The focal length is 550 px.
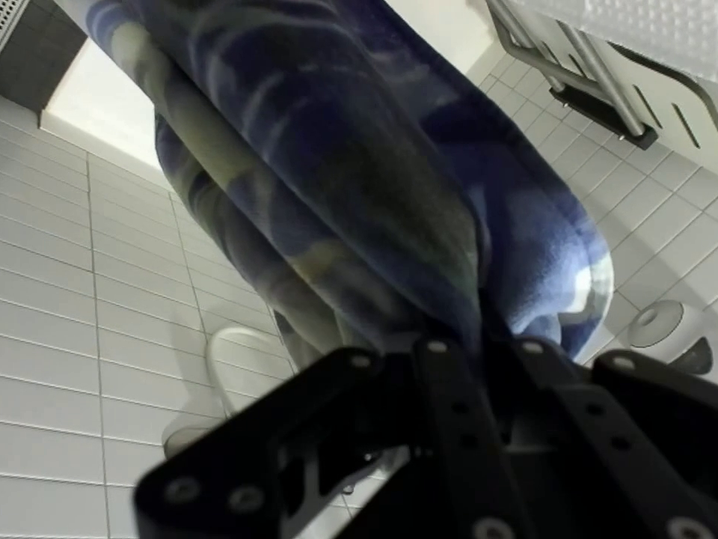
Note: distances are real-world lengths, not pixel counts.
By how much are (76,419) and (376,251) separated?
765 mm

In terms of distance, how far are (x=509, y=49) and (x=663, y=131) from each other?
0.409 m

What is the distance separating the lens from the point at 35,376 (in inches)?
30.45

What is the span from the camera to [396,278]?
15.1 cm

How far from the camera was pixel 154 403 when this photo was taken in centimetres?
89.3

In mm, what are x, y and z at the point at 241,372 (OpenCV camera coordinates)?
(-246, 215, 1142)

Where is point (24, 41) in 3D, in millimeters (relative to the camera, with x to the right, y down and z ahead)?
(-759, -517, 1240)

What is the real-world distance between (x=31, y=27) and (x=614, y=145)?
1383mm

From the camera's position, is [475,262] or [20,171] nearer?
[475,262]

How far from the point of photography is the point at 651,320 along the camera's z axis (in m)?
1.011

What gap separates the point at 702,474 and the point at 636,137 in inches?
48.03

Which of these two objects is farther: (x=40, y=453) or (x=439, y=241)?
(x=40, y=453)

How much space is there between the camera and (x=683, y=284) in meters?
1.104

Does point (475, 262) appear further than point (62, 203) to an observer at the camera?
No

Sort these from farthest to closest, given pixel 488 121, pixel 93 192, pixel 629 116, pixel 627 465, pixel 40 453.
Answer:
pixel 93 192
pixel 629 116
pixel 40 453
pixel 488 121
pixel 627 465

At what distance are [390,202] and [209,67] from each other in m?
0.071

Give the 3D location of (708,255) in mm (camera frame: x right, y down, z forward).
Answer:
(693, -27, 1091)

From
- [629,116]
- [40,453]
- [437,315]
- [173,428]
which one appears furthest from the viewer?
[629,116]

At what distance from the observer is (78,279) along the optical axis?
3.264ft

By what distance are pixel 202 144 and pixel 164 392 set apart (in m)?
0.843

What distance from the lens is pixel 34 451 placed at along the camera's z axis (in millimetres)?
687

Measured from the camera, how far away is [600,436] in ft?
0.296

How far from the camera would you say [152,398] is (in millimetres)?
899
